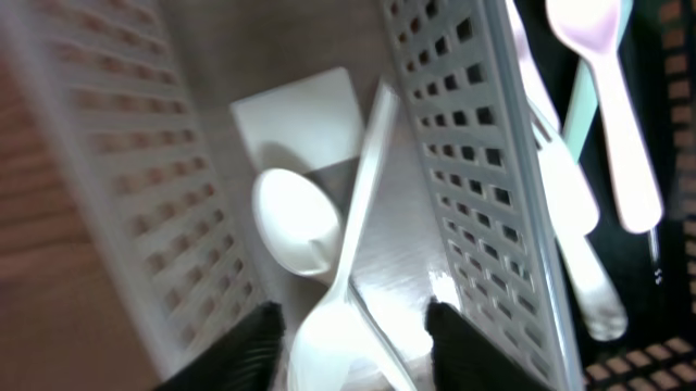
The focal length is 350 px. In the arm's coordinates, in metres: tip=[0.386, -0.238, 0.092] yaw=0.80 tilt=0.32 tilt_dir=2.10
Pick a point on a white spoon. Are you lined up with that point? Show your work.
White spoon: pixel (583, 21)
Spot straight below the gripper: (334, 237)
Offset right in the picture: about 0.111 m
Offset up in the picture: about 0.104 m
Picture right, in the arm's axes = (cos(yaw), sin(yaw)) = (cos(0.80), sin(0.80)) = (0.697, 0.717)
Picture up, in the arm's axes = (-sin(yaw), cos(yaw)) = (-0.717, 0.697)
Move = offset right * picture right + offset up * picture up = 0.111 * (0.697, 0.717) + 0.104 * (-0.717, 0.697) = (0.003, 0.152) m
New position = tip + move = (0.386, -0.238) + (0.003, 0.152) = (0.389, -0.086) m
Length of the move = sqrt(0.003^2 + 0.152^2) = 0.152 m
Lined up (within 0.02 m)? 0.152 >= 0.02, so no
